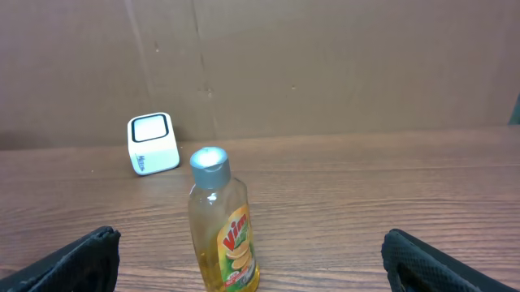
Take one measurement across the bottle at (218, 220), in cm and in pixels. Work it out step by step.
Actual size ≈ 5.1 cm
Endpoints: (190, 225), (248, 216)
Size in the image = √((248 − 190)² + (225 − 216)²) = 59 px
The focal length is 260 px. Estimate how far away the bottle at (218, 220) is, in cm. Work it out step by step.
Depth = focal length × actual size ÷ size in the image = 260 × 5.1 ÷ 59 = 22.5 cm
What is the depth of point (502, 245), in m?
0.300
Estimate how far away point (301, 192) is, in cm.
42.8
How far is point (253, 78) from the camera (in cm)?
58.8
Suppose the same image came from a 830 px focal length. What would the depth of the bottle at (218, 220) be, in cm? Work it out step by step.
Depth = focal length × actual size ÷ size in the image = 830 × 5.1 ÷ 59 = 71.7 cm
